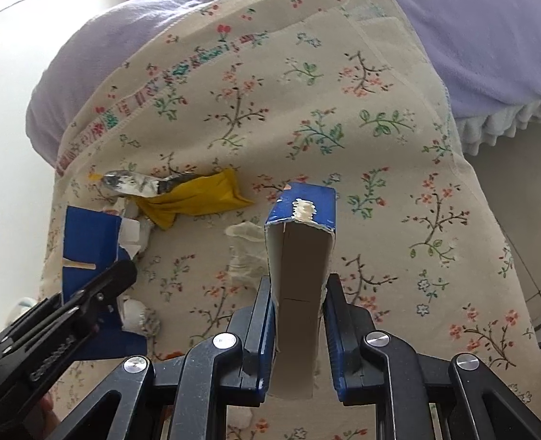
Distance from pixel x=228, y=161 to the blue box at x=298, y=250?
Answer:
roughly 0.186 m
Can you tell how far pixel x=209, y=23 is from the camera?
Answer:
It's about 0.226 m away.
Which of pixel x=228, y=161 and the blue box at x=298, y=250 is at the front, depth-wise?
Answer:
The blue box at x=298, y=250 is closer to the camera.
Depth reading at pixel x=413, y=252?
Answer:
About 0.210 m.
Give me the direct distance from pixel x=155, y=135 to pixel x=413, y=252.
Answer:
approx 0.250 m
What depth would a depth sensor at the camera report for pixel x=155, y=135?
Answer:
About 0.260 m.
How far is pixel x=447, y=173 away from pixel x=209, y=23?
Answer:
About 0.258 m.
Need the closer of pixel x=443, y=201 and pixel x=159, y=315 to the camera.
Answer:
Pixel x=443, y=201 sits closer.
